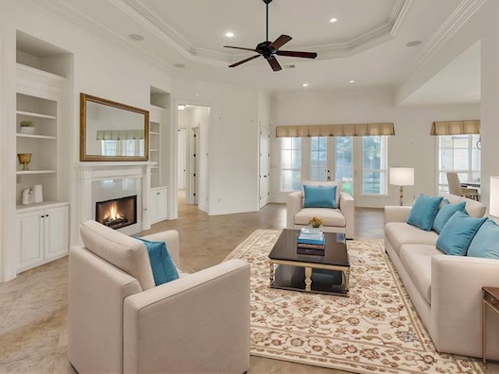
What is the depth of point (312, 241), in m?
3.03
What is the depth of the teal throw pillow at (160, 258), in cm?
163.7
